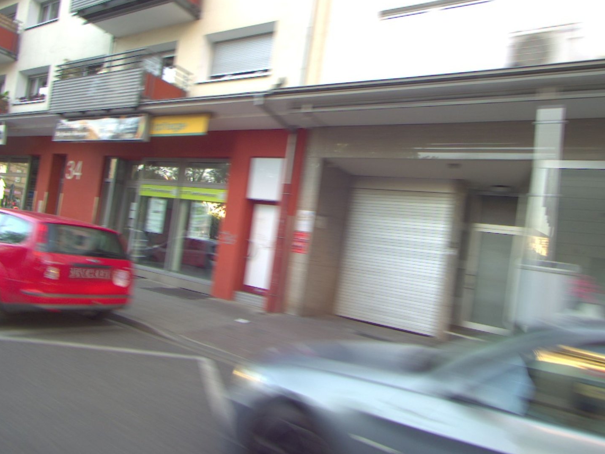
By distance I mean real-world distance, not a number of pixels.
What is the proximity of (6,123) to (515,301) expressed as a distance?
15.5 meters

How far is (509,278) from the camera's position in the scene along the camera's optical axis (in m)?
8.93

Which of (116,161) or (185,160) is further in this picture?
(116,161)

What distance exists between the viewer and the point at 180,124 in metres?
9.50

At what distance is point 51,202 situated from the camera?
14.4 m

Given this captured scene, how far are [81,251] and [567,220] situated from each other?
11.0m

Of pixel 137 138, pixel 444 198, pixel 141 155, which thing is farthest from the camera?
pixel 141 155

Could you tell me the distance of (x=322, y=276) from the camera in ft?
30.0

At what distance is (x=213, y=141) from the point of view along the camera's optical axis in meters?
10.3

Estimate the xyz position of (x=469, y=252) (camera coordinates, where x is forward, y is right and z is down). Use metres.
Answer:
(9.41, 3.83, 0.56)

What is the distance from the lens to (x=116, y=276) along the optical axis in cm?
603

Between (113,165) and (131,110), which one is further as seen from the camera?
(113,165)

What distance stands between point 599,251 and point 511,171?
4.83 m

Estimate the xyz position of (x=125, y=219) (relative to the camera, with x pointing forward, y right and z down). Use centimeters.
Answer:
(1292, -538, -21)

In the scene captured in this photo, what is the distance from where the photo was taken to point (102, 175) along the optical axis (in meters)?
12.8

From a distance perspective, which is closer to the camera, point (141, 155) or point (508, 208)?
point (508, 208)

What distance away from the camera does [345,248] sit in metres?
9.87

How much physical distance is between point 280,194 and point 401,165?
8.52 feet

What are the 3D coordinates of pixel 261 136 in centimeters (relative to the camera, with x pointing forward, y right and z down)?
(944, -90, -194)

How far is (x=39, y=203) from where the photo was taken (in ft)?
47.6

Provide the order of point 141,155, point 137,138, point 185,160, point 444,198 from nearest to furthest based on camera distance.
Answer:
point 444,198
point 137,138
point 185,160
point 141,155

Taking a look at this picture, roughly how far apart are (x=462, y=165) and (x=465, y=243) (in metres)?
2.55

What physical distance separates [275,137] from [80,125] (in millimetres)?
5681
